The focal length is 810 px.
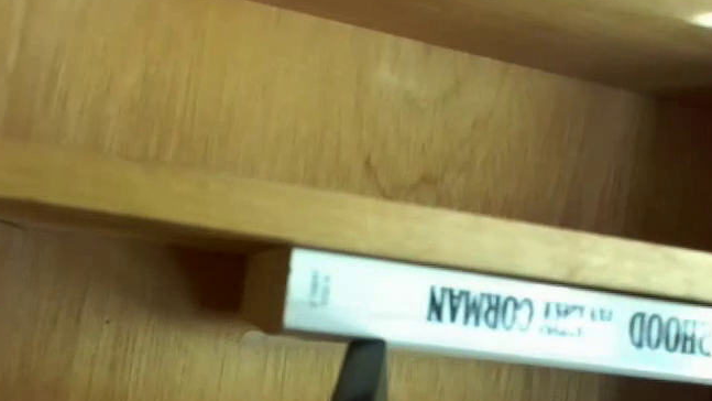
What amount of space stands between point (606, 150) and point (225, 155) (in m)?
0.142

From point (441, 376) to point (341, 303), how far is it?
147 millimetres

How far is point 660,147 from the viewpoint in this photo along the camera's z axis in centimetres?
31.0

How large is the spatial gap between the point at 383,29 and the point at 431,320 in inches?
6.25

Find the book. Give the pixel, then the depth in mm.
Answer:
(625, 331), 152 mm

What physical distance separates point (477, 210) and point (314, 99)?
0.228 feet

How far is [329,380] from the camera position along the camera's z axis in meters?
0.274

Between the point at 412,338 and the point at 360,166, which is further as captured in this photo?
the point at 360,166

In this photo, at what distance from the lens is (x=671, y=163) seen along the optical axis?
0.311 m

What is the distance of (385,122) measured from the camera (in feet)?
0.938

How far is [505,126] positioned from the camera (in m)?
0.296

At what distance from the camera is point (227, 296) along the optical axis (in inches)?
10.58

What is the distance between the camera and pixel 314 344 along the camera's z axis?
0.272 m

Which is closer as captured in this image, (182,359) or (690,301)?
(690,301)

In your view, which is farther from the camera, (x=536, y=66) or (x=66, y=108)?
(x=536, y=66)

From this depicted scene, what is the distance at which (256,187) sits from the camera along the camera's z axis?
13.3 cm

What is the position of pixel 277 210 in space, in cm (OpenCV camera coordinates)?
(-1.2, 0.2, 13.3)

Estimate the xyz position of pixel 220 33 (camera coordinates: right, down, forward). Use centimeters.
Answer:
(-4.3, -5.3, 27.5)
